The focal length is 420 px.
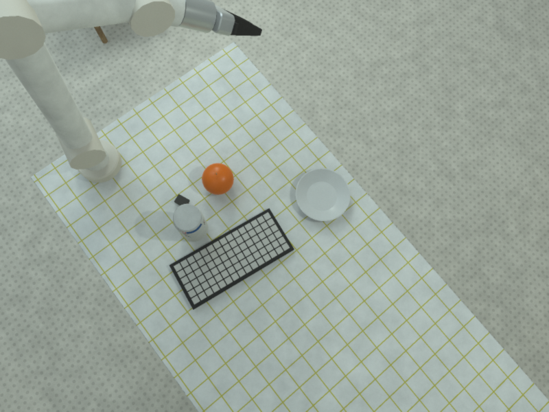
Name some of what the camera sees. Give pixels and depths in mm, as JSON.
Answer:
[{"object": "plate", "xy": [322, 194], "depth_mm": 1167}, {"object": "keyboard", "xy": [230, 258], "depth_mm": 1099}, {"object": "jar", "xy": [190, 222], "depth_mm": 994}]

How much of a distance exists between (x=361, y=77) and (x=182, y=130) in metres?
1.282

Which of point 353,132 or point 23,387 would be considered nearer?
point 23,387

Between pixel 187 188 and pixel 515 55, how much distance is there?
2.009 m

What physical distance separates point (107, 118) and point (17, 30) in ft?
5.008

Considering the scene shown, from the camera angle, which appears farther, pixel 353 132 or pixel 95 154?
pixel 353 132

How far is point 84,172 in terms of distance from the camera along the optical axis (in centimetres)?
111.9

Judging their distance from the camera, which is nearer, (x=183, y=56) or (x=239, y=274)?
(x=239, y=274)

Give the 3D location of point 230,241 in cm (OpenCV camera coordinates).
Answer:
(-11.4, 9.3, 111.3)

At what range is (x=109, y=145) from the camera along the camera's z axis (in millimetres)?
1141

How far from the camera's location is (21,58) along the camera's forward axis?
0.650 meters

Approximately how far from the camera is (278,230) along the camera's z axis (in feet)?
3.696

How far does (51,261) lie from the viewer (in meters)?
1.876

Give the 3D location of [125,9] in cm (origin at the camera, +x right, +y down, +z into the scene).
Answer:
(-26.0, -34.1, 73.8)

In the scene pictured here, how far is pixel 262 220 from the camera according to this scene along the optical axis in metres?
1.128

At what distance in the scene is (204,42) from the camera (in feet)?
7.151

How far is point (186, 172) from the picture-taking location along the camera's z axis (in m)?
1.169

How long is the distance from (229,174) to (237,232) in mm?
154
